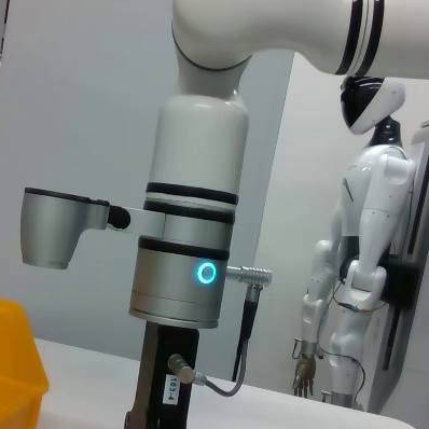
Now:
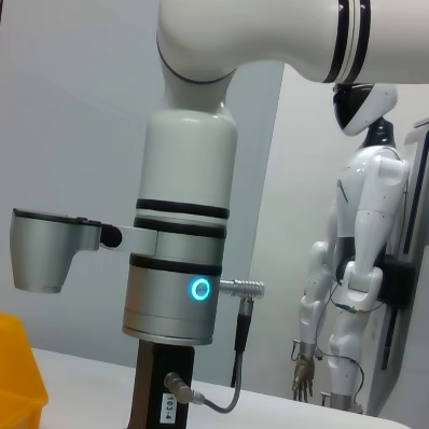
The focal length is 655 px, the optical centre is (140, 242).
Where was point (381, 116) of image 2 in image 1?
[388, 115]
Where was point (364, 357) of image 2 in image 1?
[366, 356]
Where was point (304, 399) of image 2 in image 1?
[304, 397]
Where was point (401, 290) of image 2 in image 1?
[404, 290]
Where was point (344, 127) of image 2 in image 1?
[351, 125]
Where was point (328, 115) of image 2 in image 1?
[334, 117]
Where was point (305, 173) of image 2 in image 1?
[310, 171]
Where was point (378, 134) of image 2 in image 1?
[385, 133]
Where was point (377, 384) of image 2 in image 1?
[378, 384]
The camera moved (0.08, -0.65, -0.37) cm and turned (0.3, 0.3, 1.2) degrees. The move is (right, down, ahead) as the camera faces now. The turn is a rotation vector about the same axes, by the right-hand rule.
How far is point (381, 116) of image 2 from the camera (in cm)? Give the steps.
Match in image 1: (388, 115)
Lens distortion: small
With the camera's turn undone = (388, 115) rotated by (-0.3, -0.3, -1.2) degrees = (381, 114)
Parallax in y = 114 - 116 = -2 px, too small to triangulate
Depth by eye: about 203.5 cm
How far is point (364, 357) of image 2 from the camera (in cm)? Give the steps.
Match in image 1: (366, 356)
Lens distortion: small
With the camera's turn undone = (366, 356) rotated by (-0.3, -0.3, -1.2) degrees = (365, 355)
Parallax in y = 355 - 357 = -2 px, too small to triangulate
Depth by eye: about 198.5 cm
